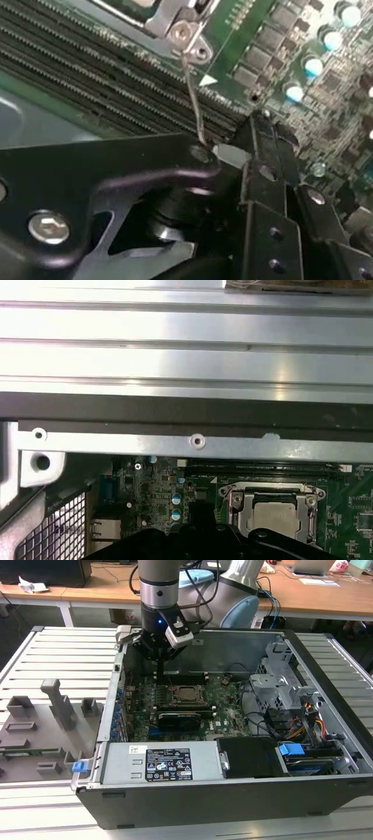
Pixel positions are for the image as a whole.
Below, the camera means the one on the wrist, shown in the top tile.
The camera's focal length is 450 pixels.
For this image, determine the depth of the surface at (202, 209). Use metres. 0.110 metres
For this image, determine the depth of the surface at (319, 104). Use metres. 0.212 metres
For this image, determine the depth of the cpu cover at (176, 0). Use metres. 0.191 metres
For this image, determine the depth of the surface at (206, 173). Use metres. 0.106 metres
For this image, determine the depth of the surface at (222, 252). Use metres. 0.096 metres
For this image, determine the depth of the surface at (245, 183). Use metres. 0.111 metres
